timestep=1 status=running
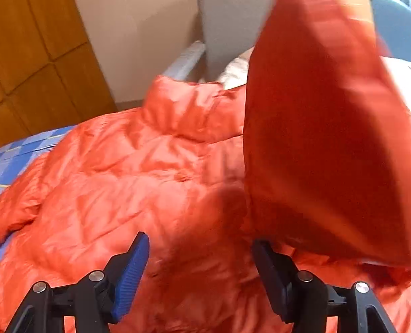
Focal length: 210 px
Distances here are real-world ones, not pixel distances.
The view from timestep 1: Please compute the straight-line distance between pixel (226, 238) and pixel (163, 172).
98 mm.
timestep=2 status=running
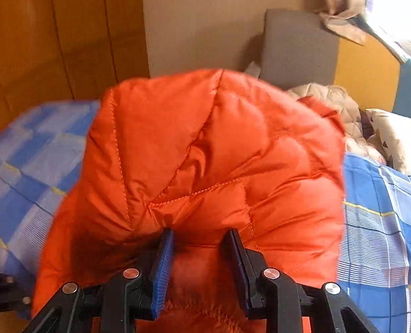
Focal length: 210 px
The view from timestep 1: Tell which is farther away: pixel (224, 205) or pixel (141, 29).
Pixel (141, 29).
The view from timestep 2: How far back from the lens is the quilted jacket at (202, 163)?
118 mm.
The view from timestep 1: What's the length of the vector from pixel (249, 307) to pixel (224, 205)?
90 mm.
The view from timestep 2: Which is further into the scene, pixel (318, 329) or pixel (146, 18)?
Pixel (146, 18).
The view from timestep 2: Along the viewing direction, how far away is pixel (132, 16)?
1159 mm.
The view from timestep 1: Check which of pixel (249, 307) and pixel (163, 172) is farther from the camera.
Pixel (163, 172).
